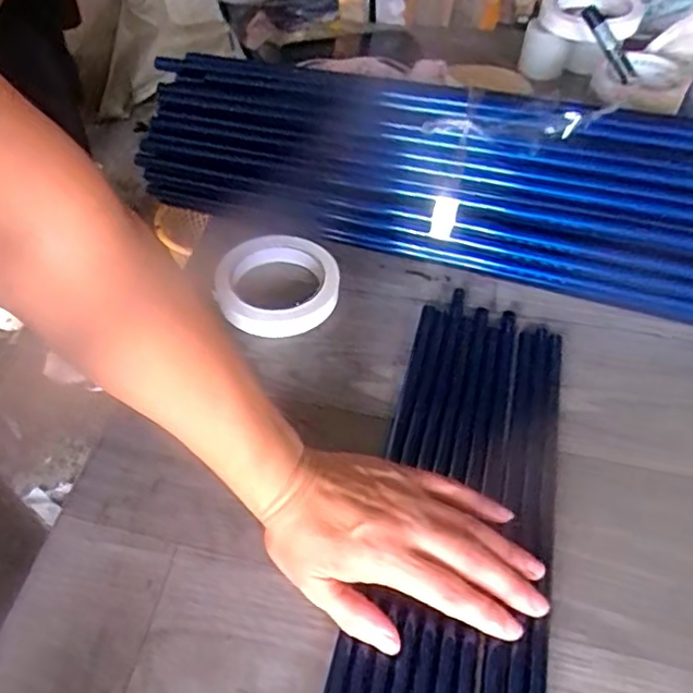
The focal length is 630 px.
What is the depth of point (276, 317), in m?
0.507
